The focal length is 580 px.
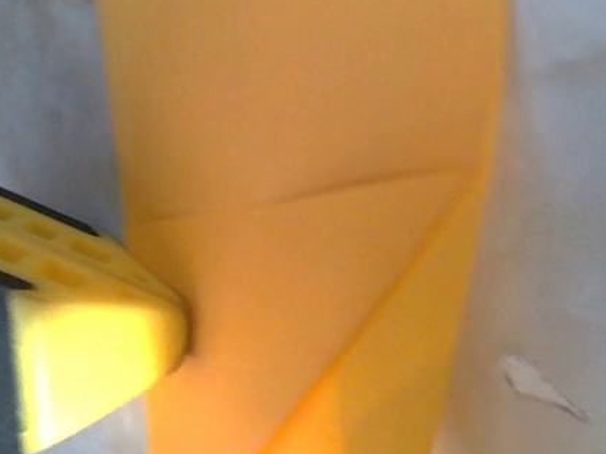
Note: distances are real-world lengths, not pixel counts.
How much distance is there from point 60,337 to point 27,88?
10.6 cm

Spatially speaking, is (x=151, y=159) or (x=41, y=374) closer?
(x=41, y=374)

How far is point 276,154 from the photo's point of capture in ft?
0.375

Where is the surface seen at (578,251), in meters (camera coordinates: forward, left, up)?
(0.079, -0.038, -0.003)

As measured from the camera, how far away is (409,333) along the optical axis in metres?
0.097

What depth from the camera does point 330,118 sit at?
10.6cm

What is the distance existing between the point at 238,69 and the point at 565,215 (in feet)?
0.232

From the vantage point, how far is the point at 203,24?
0.415 ft

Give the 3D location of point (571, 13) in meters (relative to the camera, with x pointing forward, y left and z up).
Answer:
(0.079, -0.036, 0.028)

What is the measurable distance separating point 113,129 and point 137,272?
0.130ft

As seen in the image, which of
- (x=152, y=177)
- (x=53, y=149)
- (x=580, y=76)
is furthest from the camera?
(x=53, y=149)

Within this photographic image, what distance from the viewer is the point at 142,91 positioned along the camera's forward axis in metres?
0.142

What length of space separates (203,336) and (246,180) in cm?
3.8

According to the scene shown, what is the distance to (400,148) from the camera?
97mm

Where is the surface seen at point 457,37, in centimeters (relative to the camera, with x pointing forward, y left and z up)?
(9.0, -2.3, 2.8)

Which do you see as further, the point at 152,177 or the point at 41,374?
the point at 152,177

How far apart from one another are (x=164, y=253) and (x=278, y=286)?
0.124 ft

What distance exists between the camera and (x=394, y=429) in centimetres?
9.9

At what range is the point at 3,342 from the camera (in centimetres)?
10.3

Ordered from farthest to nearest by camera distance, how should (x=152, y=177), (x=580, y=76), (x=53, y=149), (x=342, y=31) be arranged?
(x=53, y=149), (x=152, y=177), (x=342, y=31), (x=580, y=76)

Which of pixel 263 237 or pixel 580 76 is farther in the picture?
pixel 263 237

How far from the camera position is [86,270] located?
0.404 ft

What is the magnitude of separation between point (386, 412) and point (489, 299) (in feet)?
0.094
